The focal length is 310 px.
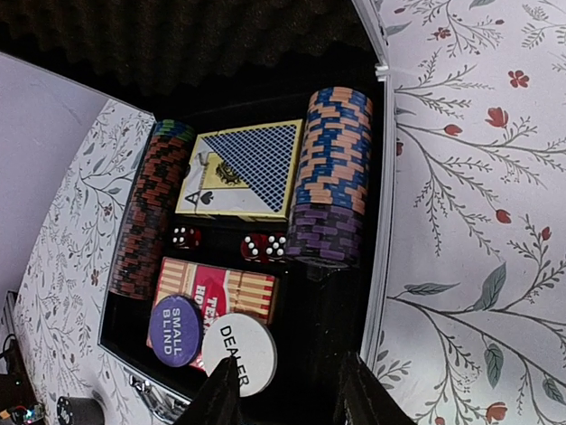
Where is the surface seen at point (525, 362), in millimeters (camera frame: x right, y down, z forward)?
(123, 76, 109)

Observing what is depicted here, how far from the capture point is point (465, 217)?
14.8 cm

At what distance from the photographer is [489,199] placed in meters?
0.144

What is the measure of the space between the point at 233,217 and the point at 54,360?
33.2 centimetres

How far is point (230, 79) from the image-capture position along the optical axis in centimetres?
20.3

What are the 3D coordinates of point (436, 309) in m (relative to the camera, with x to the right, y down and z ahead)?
(0.080, 0.051, 0.141)

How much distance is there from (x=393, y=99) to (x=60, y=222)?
1.466 ft

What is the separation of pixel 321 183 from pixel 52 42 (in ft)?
0.660

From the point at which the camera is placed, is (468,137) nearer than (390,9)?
Yes

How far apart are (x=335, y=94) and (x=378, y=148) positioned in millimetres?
38

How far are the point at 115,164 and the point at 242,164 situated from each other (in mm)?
222

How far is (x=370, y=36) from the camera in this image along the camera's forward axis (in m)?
0.131

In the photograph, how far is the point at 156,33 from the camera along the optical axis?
0.156 m

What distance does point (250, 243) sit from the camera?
0.592 feet

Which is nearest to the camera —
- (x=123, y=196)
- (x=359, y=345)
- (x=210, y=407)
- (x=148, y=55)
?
(x=210, y=407)

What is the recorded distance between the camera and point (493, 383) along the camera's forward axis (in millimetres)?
114

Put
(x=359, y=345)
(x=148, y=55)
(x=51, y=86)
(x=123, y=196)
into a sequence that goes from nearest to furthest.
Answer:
(x=359, y=345) → (x=148, y=55) → (x=123, y=196) → (x=51, y=86)

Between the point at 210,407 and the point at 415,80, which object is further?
the point at 415,80

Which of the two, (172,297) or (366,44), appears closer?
(366,44)

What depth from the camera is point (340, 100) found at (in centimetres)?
15.5

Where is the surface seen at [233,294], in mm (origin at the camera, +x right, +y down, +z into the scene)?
(-28, 46, 169)

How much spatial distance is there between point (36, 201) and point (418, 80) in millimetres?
598

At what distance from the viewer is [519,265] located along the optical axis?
0.415ft
